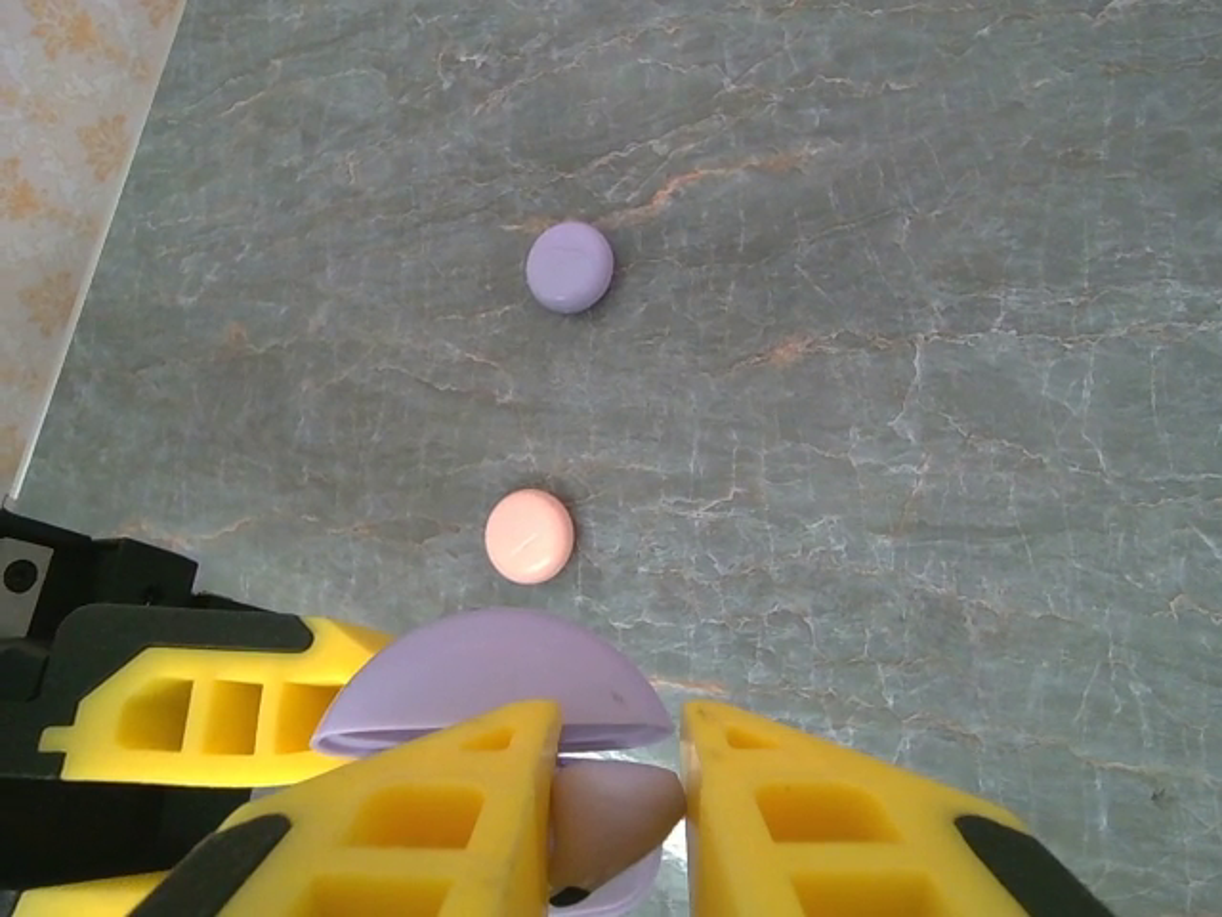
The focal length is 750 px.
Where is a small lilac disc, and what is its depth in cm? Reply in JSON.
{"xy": [569, 262], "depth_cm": 39.8}
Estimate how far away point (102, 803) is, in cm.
13.2
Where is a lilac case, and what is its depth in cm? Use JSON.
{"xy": [468, 663], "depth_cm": 9.5}
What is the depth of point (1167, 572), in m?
0.299
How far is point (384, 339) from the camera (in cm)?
46.4
